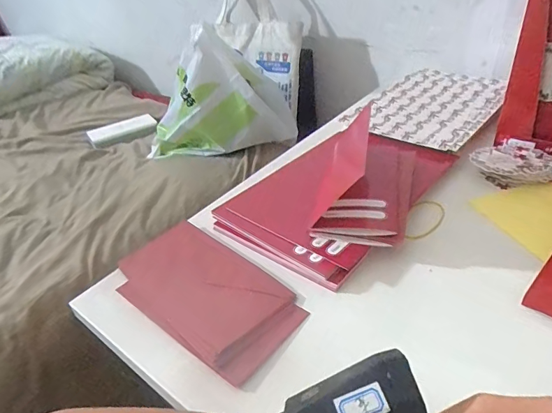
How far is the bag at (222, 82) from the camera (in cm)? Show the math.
Opposite edges: (156, 129), (297, 129)
Actual span ~ 29.7 cm
Apparent span = 297 - 156 = 141 px
Focal length ~ 400 px
Depth = focal length * actual span / apparent span = 400 * 29.7 / 141 = 84.3 cm
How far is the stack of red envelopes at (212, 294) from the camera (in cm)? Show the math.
Opposite edges: (146, 245), (277, 350)
Actual span ~ 16.4 cm
Apparent span = sqrt((277 - 146)**2 + (350 - 245)**2) = 168 px
Depth = focal length * actual span / apparent span = 400 * 16.4 / 168 = 39.0 cm
